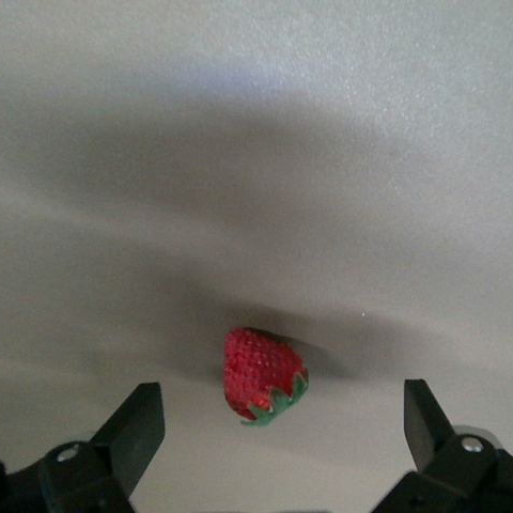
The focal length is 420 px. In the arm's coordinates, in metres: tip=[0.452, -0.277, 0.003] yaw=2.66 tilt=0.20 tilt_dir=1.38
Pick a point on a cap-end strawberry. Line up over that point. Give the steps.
Cap-end strawberry: pixel (280, 401)
Where the gripper would land: (285, 408)
Gap right in the image ≈ -0.002 m
Gap up in the image ≈ 0.004 m
Image right, in the arm's axes = (cos(yaw), sin(yaw)) = (cos(2.66), sin(2.66)) = (-0.886, 0.463)
Image up, in the arm's axes = (-sin(yaw), cos(yaw)) = (-0.463, -0.886)
Move = gap right * image right + gap up * image up = -0.002 * (-0.886, 0.463) + 0.004 * (-0.463, -0.886) = (0.000, -0.004) m
Target = tip + move = (0.452, -0.277) + (0.000, -0.004) = (0.452, -0.281) m
Length of the move = sqrt(0.000^2 + (-0.004)^2) = 0.004 m
Already lined up (within 0.02 m)? 0.004 < 0.02, so yes
